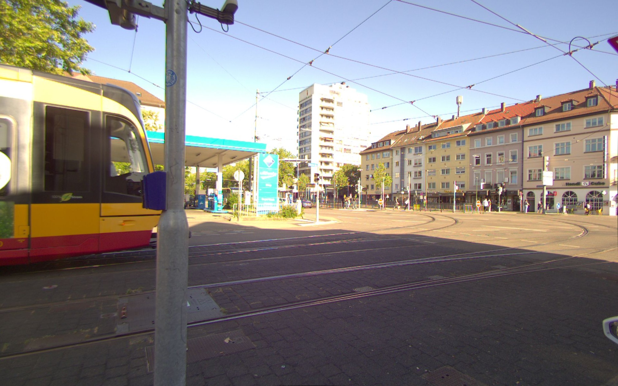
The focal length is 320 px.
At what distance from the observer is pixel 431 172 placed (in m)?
71.0

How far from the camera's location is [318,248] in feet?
26.6

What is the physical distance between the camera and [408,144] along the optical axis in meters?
76.8

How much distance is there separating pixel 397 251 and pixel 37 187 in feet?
23.9

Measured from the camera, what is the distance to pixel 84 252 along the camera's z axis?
18.1 feet

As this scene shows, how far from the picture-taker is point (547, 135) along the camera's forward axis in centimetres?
5135

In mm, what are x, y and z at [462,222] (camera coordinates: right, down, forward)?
(8240, 1437, 17335)

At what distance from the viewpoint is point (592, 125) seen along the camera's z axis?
46.4 metres

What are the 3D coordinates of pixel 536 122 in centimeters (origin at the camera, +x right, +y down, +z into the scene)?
(3758, -1170, 5286)

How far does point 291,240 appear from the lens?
31.2ft

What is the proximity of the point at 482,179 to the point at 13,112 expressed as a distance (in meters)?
67.2

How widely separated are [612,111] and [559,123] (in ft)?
21.6

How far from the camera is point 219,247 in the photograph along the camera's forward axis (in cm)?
820

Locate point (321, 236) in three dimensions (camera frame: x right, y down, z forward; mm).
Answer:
(325, 1324, 10469)

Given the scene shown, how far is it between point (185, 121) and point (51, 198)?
5.04m

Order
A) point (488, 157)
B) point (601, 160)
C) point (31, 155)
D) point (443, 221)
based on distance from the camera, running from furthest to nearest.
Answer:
point (488, 157), point (601, 160), point (443, 221), point (31, 155)

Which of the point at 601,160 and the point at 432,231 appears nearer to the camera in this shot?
the point at 432,231

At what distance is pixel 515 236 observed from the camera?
449 inches

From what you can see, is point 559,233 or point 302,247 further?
point 559,233

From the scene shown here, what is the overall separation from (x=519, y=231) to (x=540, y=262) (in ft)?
24.2

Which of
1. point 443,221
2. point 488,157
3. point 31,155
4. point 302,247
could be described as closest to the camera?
point 31,155

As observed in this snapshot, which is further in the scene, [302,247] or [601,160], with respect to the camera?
[601,160]

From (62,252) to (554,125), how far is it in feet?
210
